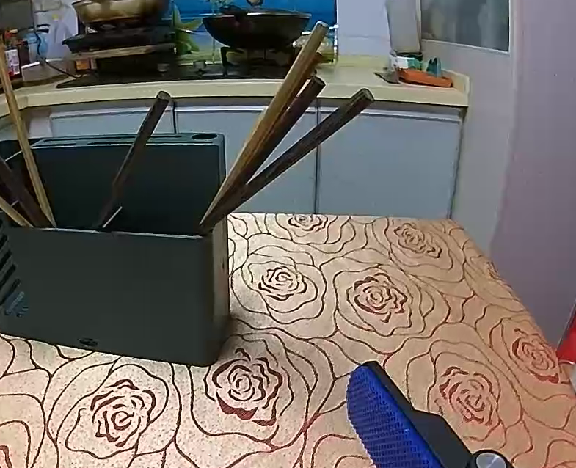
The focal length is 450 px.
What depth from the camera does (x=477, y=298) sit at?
1.434 ft

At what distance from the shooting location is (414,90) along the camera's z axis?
1056mm

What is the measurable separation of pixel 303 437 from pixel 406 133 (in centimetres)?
95.6

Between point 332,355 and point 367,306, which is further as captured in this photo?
point 367,306

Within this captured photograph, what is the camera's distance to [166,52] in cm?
133.3

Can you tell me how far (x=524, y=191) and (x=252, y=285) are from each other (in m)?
0.70

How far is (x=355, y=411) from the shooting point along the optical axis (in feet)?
0.36

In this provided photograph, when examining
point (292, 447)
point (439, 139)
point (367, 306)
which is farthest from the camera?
point (439, 139)

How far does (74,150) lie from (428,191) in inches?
40.10

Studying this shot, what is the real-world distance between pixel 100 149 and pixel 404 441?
0.29 m

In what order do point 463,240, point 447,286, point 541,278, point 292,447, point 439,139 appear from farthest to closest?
point 439,139
point 541,278
point 463,240
point 447,286
point 292,447

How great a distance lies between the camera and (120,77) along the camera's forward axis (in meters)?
1.19

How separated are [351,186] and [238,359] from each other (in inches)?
34.58

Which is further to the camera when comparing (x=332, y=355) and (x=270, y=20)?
(x=270, y=20)

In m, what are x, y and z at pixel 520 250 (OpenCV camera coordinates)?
(0.533, 0.032, 0.925)

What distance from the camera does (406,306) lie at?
1.384 feet

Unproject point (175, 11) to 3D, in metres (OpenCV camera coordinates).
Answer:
(-0.365, -0.815, 1.469)

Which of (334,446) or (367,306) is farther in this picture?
(367,306)

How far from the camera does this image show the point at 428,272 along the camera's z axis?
1.582 ft

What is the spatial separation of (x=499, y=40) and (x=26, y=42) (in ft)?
4.96

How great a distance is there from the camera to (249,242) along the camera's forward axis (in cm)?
52.6

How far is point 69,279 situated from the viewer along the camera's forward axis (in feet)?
1.00

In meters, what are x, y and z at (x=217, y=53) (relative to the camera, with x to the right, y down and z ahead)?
(-0.230, -0.656, 1.545)
